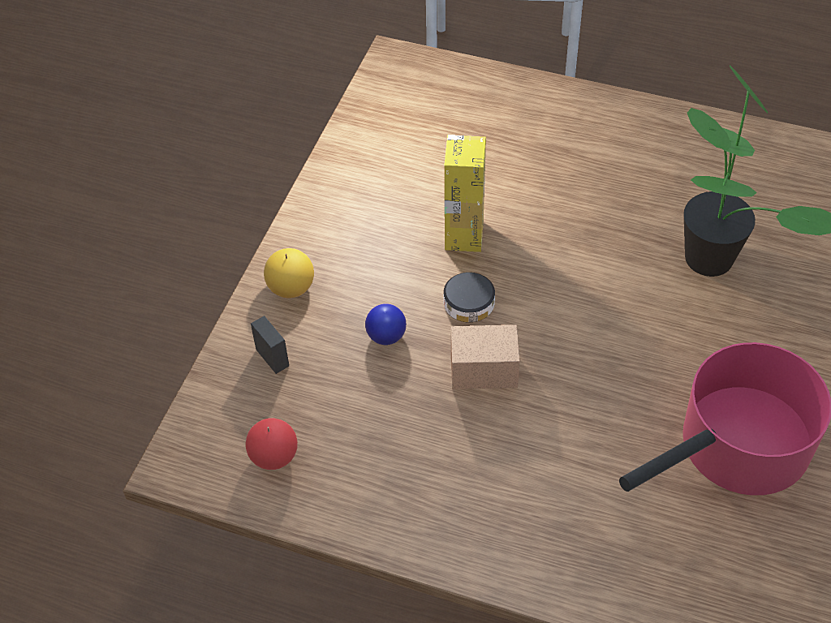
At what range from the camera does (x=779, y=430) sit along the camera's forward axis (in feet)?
6.323

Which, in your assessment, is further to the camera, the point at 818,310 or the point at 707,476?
the point at 818,310

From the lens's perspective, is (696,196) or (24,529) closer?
(696,196)

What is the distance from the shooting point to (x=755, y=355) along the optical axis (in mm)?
1912

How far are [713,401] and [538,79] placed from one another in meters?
0.782

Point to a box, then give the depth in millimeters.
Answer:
(484, 357), 1939 millimeters

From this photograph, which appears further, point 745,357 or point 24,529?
point 24,529

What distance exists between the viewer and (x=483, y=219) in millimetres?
2179

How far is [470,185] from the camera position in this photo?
2035 mm

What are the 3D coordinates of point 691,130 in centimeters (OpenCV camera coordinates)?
(51.2, -33.6, 233.4)

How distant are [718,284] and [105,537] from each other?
1.495 m

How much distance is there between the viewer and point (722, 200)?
6.631 feet

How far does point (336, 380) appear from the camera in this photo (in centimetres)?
200.7

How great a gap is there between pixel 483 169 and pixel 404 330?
28.7cm

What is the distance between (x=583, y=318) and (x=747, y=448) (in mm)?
341

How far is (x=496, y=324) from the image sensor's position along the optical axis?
206.9cm

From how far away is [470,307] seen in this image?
6.714 ft

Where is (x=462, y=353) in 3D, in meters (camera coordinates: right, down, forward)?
(0.073, 0.065, 1.944)
